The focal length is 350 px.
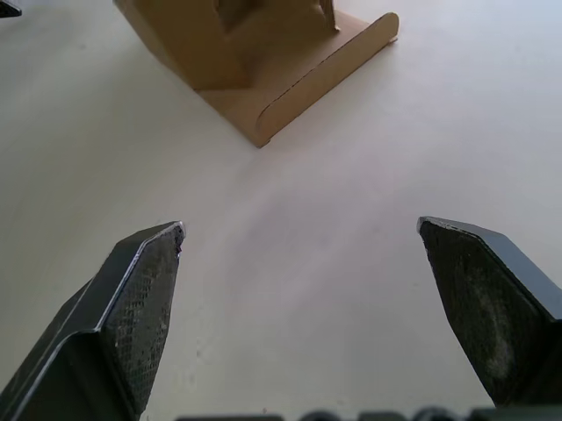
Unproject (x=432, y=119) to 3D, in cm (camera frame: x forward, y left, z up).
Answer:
(14.6, -6.5, 3.9)

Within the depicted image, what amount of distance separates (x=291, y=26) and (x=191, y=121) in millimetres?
85

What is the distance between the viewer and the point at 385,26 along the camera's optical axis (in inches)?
6.76

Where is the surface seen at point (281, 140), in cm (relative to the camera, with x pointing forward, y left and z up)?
(16.5, -0.1, 3.3)

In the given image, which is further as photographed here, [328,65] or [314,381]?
[328,65]

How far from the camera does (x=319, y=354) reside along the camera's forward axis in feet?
0.368

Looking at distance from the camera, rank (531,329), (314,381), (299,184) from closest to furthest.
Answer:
(531,329) → (314,381) → (299,184)

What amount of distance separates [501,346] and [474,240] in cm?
2.2

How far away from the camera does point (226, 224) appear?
0.493ft

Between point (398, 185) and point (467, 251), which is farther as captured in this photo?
point (398, 185)

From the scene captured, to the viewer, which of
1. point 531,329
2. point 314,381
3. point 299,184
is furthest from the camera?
point 299,184

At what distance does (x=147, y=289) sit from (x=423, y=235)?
76 millimetres

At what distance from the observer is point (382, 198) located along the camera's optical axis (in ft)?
0.441

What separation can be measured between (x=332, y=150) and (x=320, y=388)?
0.096 m

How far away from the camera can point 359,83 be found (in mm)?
168

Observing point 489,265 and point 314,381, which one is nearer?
point 489,265

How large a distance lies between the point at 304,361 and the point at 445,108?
0.118 meters

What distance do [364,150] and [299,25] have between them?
0.104 meters

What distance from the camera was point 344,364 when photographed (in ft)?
0.348

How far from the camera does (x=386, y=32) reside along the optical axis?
6.89 inches

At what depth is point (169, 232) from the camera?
0.286ft

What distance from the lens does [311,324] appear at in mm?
119

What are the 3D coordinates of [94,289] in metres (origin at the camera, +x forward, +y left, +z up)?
(0.064, 0.035, -0.015)
